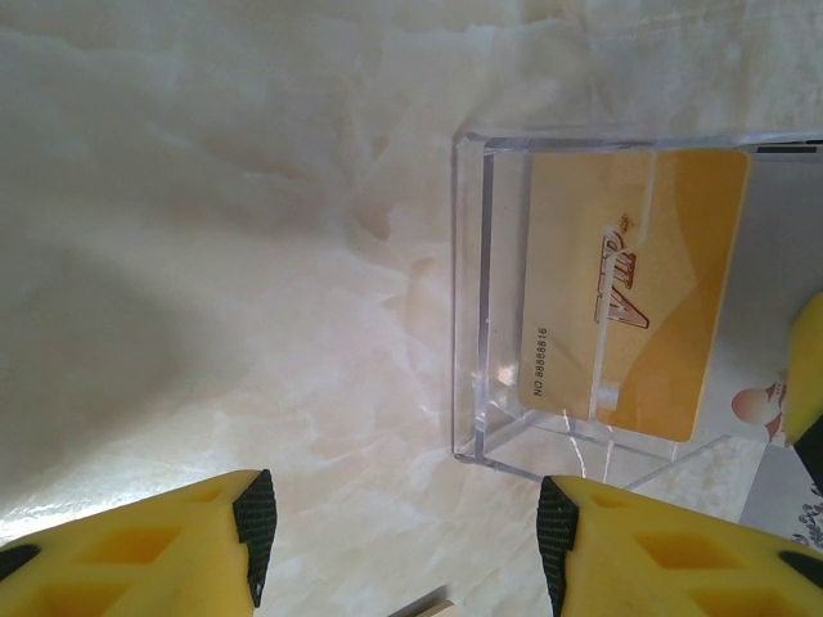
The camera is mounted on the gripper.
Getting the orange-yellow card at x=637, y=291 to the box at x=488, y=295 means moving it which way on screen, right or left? Left.
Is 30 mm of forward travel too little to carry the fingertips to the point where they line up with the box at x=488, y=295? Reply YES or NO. YES.
